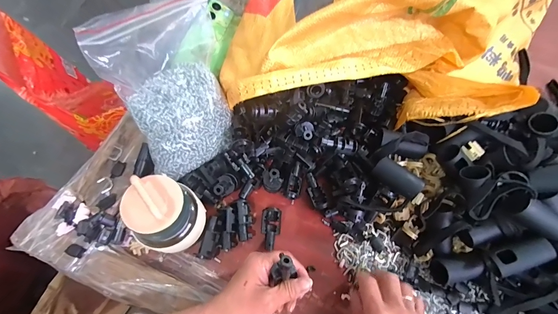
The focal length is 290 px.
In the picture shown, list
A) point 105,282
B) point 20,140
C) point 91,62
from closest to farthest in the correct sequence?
point 91,62
point 105,282
point 20,140

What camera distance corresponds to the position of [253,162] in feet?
1.338

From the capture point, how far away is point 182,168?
0.375 meters

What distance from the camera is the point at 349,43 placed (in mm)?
388

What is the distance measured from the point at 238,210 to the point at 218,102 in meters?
0.141

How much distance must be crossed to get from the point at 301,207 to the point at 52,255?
31.8 centimetres

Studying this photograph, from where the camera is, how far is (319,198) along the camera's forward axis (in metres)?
0.407

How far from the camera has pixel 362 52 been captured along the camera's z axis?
392 mm

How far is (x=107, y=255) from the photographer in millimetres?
359

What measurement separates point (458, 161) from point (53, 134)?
141.0 centimetres

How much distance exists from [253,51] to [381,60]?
0.579ft

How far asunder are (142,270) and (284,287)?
0.186 metres

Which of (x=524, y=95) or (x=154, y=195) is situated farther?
(x=524, y=95)

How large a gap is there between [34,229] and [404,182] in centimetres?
46.5

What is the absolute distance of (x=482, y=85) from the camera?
0.365 metres

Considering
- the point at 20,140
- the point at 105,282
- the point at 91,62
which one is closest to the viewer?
the point at 91,62

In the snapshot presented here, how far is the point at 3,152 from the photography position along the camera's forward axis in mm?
1155

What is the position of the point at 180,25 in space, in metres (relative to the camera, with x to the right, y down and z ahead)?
(-0.123, -0.164, 0.359)

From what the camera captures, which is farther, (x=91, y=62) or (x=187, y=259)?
(x=187, y=259)

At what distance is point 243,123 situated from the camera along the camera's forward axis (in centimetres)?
39.3

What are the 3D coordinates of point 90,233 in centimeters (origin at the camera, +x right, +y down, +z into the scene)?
(-23.6, 9.6, 36.0)

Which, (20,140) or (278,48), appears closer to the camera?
(278,48)

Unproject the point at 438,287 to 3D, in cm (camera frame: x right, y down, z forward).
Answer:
(20.2, 16.6, 36.6)
